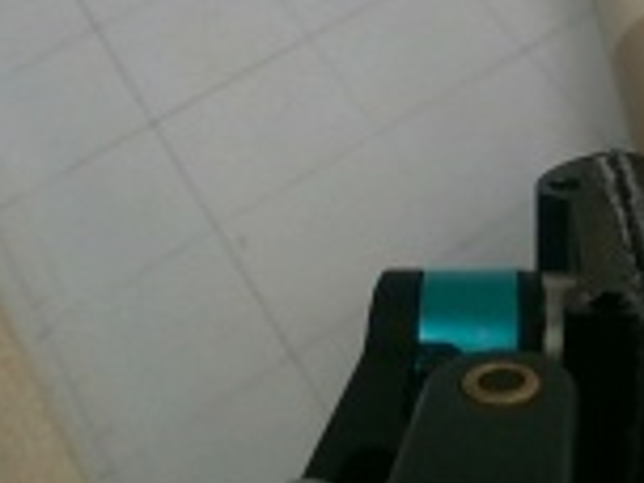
i need the depth for the spot at pixel (413, 180)
(in mm) Return JSON.
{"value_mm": 121}
Please report the distance between the lens and the spot at pixel (91, 163). (in mm) Return JSON.
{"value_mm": 132}
Is the spot at pixel (141, 116) or is the spot at pixel (336, 463) the farther one from the camera? Return JSON.
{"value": "spot at pixel (141, 116)"}
Is the gap between the camera and the spot at pixel (57, 133) smaller than 70mm? Return JSON.
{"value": false}
How far away does the spot at pixel (290, 434) sit from the point where this was shot? (in mm) Return JSON.
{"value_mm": 110}
Camera-to-spot at pixel (430, 108) range? (in mm) Return JSON.
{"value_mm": 125}
dist the spot at pixel (413, 180) to the spot at pixel (290, 434)? (in mm) Return JSON.
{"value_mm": 35}
I'd like to know the distance between the spot at pixel (336, 463) and the spot at pixel (430, 108). (in mm) Return JSON.
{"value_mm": 67}
